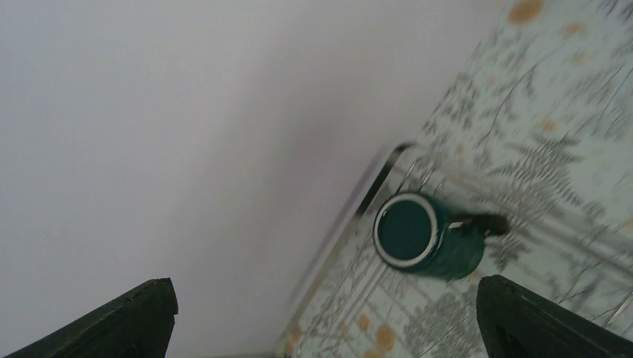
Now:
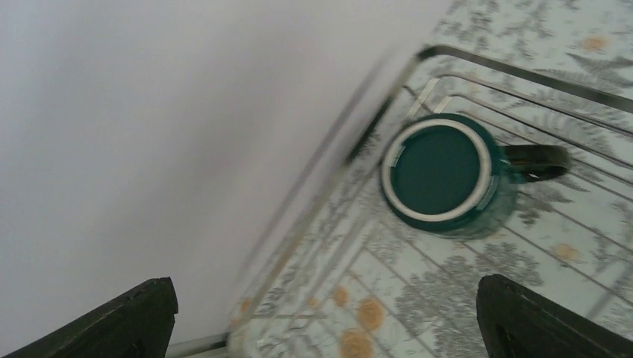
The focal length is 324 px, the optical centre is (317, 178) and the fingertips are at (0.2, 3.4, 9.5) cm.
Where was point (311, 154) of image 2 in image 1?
[337, 211]
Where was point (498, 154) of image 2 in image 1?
[443, 218]
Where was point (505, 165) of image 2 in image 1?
[448, 227]
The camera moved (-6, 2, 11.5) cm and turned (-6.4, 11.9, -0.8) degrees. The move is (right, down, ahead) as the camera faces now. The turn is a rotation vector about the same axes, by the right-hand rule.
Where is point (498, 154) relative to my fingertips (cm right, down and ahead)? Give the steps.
Same point in image 1: (443, 218)
Lens distortion: small
Corrected for the turn = (443, 218) rotated by (6.4, -11.9, 0.8) degrees = (369, 181)
Parallax in x = 369 - 498 = -129 px
Pixels from centre = 369 - 317 = 52 px
Depth = (focal length · move right - pixels from centre · move ahead) / parallax = (324 · (-6) - 52 · 11.5) / (-129) = (-1944 - 598) / (-129) = -2542 / (-129) = 19.7 cm
Right of the camera = (x - centre x) · depth / focal length = (498 - 317) · 19.7 / 324 = 11.0 cm
Down from the camera = (y - centre y) · depth / focal length = (154 - 178) · 19.7 / 324 = -1.5 cm
Offset = (right, down, depth) - fingertips = (11.0, -1.5, 19.7) - (0.2, 3.4, 9.5) = (10.8, -4.9, 10.2) cm
Would the fingertips close on that exact spot? no
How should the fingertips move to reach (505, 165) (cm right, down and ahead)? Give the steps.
Same point in image 1: (448, 227)
Lens distortion: small
Corrected for the turn = (448, 227) rotated by (6.4, -11.9, 0.8) degrees = (373, 190)
Parallax in x = 373 - 505 = -132 px
Pixels from centre = 373 - 317 = 56 px
Depth = (focal length · move right - pixels from centre · move ahead) / parallax = (324 · (-6) - 56 · 11.5) / (-132) = (-1944 - 644) / (-132) = -2588 / (-132) = 19.6 cm
Right of the camera = (x - centre x) · depth / focal length = (505 - 317) · 19.6 / 324 = 11.4 cm
Down from the camera = (y - centre y) · depth / focal length = (165 - 178) · 19.6 / 324 = -0.8 cm
Offset = (right, down, depth) - fingertips = (11.4, -0.8, 19.6) - (0.2, 3.4, 9.5) = (11.2, -4.2, 10.1) cm
Would the fingertips close on that exact spot? no
